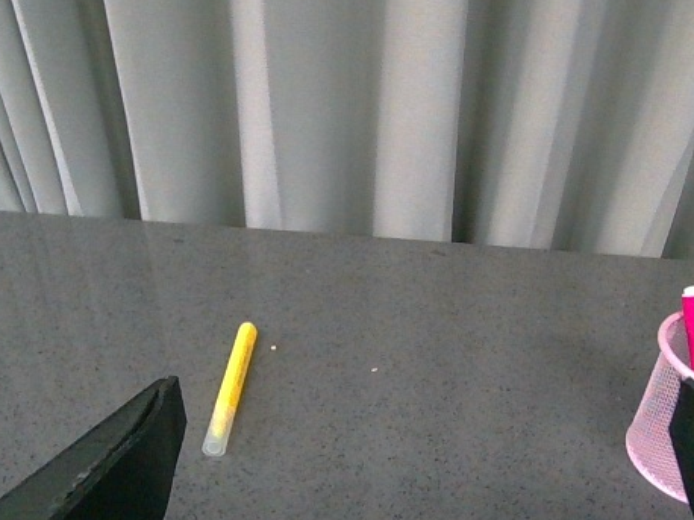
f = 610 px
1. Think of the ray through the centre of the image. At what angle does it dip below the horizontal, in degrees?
30
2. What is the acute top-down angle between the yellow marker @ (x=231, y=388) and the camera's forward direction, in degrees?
3
